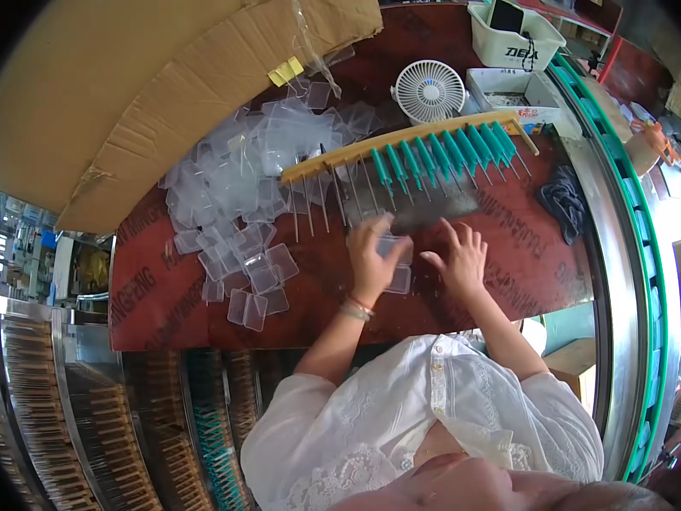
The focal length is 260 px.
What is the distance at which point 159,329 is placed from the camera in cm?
46.5

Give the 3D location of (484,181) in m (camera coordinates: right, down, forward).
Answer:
(0.328, -0.173, 0.522)

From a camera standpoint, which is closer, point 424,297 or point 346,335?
point 346,335

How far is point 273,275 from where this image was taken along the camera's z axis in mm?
582

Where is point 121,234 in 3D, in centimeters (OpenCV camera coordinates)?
(-45.3, -4.8, 40.1)

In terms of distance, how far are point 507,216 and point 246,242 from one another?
2.012 ft

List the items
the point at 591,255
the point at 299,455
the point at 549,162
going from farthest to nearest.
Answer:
the point at 549,162 > the point at 591,255 > the point at 299,455

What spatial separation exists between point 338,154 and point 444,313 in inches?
14.57

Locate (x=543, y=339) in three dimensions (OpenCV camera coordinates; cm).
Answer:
(110.0, 44.5, 105.6)

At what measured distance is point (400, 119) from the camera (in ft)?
2.018

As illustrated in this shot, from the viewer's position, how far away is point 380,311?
0.530 m

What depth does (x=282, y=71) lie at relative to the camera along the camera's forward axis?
31.8 centimetres

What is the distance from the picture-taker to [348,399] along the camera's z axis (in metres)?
0.274

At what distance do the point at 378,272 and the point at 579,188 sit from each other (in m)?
0.549

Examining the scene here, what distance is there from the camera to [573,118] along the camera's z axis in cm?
43.6

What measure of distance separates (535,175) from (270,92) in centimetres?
70.8

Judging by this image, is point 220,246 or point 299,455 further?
point 220,246

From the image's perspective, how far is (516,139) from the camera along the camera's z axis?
54.1 centimetres

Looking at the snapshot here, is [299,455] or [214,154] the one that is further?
[214,154]

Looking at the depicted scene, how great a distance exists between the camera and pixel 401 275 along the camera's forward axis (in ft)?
1.617

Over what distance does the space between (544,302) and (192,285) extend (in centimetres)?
85.5

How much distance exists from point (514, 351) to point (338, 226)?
45.4cm

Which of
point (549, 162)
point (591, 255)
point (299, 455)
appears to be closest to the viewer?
point (299, 455)
